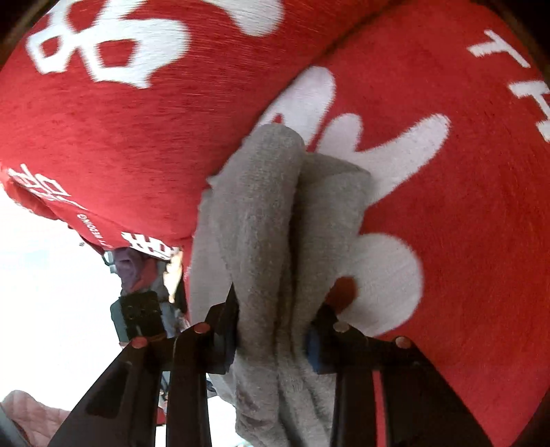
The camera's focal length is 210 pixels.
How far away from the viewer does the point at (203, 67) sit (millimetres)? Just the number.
86
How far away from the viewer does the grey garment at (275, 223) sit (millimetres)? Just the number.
93
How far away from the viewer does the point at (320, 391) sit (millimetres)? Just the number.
90
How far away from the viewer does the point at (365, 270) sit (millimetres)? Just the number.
91
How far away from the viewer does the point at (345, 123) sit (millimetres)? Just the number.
97
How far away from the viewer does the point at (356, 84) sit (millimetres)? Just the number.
87
